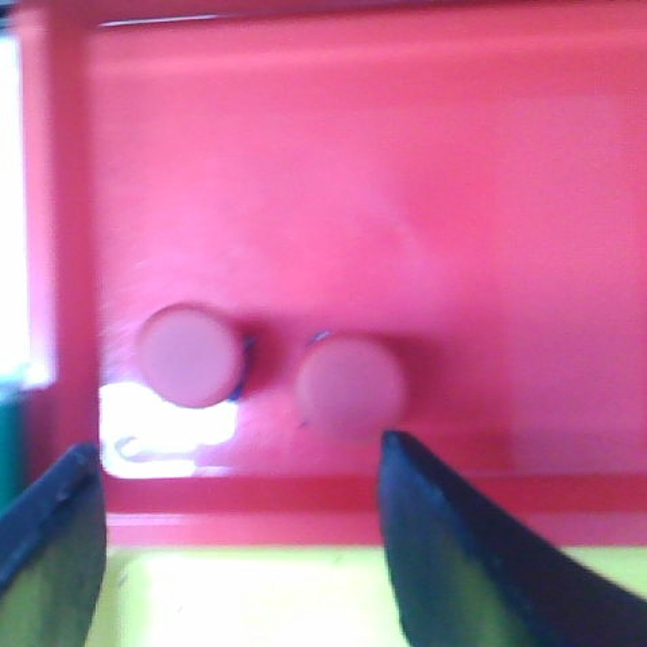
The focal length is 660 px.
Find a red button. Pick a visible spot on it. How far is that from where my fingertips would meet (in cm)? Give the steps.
Where the fingertips would meet: at (251, 490), depth ≈ 11.7 cm
Red button: at (189, 347), depth ≈ 22.3 cm
Forward = object depth - fingertip depth = 22.3 - 11.7 = 10.6 cm
Right of the fingertips ≈ -1.8 cm
Down from the fingertips ≈ -1.9 cm
Distance = √(forward² + right² + down²) = √(10.6² + (-1.8)² + (-1.9)²) = 10.9 cm
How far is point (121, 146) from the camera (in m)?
0.314
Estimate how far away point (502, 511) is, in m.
0.088
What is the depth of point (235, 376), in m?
0.223
